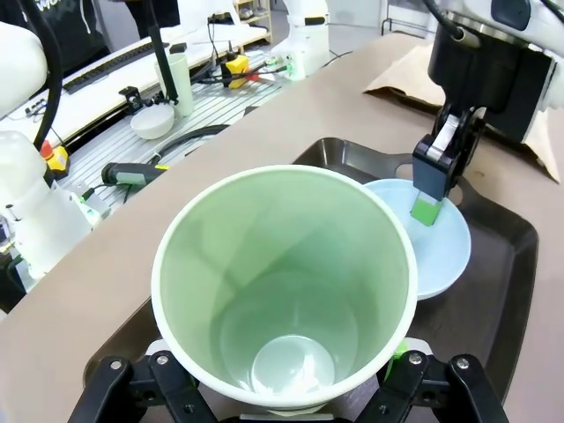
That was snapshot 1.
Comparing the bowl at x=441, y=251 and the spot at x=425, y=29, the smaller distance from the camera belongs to the bowl at x=441, y=251.
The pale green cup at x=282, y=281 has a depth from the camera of 6 inches.
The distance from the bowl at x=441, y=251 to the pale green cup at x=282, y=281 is 6 inches.
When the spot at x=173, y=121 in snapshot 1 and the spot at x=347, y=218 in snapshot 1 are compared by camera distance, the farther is the spot at x=173, y=121 in snapshot 1.
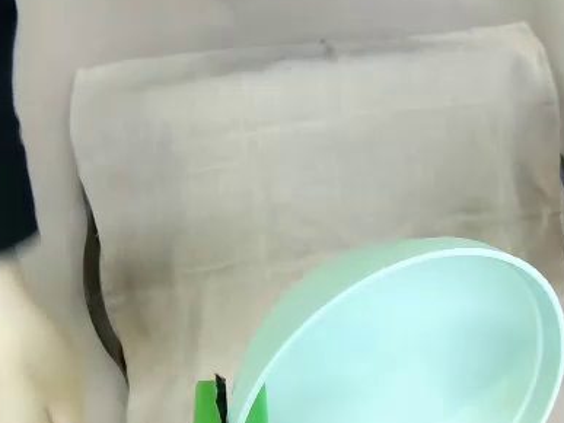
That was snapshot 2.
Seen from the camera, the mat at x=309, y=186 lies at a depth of 17 inches.
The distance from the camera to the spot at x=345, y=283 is 5 inches.
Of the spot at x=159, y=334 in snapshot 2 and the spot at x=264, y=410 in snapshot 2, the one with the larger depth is the spot at x=159, y=334 in snapshot 2.
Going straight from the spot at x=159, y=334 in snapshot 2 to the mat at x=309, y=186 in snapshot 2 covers 7 inches.
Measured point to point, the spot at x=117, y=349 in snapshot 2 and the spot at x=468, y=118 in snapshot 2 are 14 inches apart.
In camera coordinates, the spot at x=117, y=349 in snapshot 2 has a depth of 15 inches.
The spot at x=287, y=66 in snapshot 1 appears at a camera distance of 33 inches.
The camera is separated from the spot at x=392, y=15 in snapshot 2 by 17 inches.
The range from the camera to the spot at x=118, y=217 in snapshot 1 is 14 inches.
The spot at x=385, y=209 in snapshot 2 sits 17 inches from the camera.
